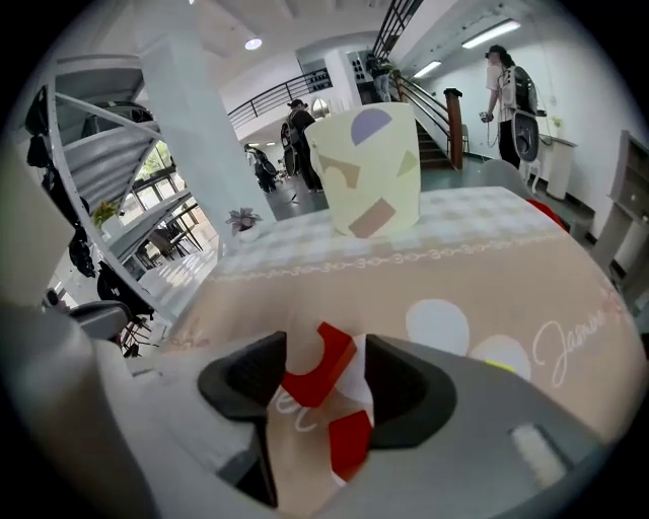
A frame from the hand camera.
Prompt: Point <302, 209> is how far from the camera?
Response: Its depth is about 204.8 centimeters.

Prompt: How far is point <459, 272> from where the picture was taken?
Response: Roughly 14.7 centimeters from the viewpoint.

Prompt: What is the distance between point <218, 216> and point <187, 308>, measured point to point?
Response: It's about 53.1 centimeters.

